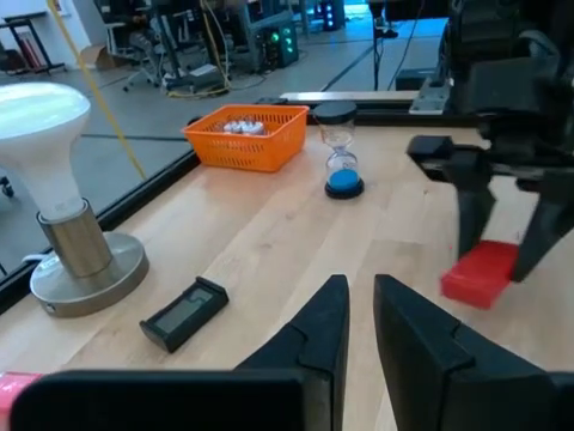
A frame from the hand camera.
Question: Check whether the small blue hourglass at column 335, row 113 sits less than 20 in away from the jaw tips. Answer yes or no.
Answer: Yes.

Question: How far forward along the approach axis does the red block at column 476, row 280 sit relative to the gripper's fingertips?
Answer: 12.3 cm.

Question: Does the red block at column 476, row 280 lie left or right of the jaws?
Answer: Right.

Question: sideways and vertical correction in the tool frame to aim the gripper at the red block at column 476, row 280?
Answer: 8.9 cm right / 6.6 cm down.

